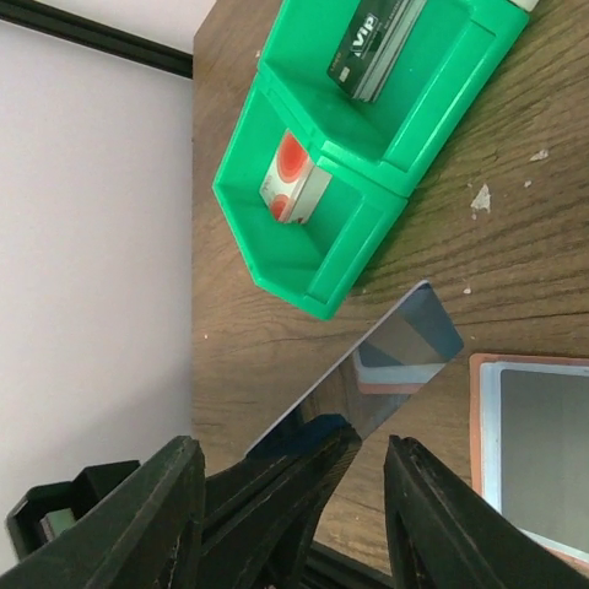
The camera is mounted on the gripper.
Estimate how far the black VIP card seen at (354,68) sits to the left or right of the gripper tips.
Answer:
Close to 4.8 centimeters right.
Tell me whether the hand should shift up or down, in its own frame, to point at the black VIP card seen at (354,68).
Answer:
Go up.
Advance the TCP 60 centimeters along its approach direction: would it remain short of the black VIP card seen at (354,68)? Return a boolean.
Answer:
False
